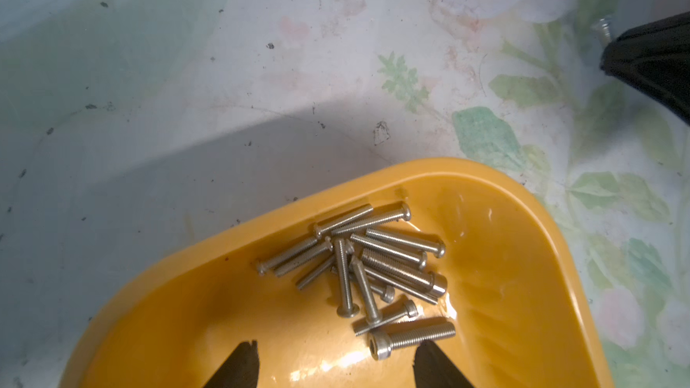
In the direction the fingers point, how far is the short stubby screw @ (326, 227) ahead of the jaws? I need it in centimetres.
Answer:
It's 5.1 centimetres.
